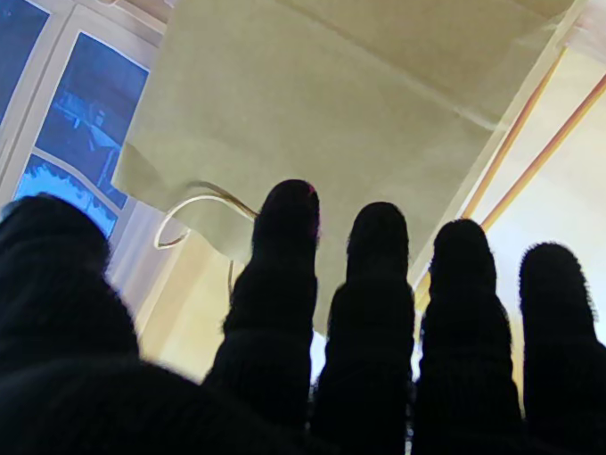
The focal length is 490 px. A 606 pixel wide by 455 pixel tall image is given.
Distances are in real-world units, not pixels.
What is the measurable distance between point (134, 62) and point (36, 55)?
0.213 metres

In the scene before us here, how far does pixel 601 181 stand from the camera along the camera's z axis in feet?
1.893

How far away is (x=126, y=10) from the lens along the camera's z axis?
2.683 ft

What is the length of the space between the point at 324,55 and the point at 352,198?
0.079 m

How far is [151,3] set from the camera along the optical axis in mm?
817

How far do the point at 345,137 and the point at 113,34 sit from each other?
71.8cm

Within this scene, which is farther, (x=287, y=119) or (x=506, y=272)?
(x=506, y=272)

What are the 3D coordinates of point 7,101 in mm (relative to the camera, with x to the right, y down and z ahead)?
(-537, -231, 923)

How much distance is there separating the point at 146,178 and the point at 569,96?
52.5 centimetres

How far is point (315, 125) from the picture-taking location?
0.270m

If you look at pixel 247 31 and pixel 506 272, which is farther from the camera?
pixel 506 272

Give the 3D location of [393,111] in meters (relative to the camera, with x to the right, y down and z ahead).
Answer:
(0.048, -0.061, 0.251)

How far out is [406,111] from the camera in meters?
0.248

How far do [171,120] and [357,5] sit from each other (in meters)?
0.138

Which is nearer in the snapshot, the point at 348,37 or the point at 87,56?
the point at 348,37

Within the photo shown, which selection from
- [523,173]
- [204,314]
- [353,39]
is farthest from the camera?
[204,314]

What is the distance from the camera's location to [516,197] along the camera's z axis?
0.621 m

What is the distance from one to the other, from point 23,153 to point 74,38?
0.229 metres

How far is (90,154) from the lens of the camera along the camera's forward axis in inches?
34.62

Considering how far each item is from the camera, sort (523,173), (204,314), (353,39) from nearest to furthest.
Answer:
(353,39)
(523,173)
(204,314)

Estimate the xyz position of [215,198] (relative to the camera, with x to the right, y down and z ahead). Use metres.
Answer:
(-0.053, -0.019, 0.307)

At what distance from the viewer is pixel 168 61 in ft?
1.026

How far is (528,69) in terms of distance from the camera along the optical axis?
0.732 feet
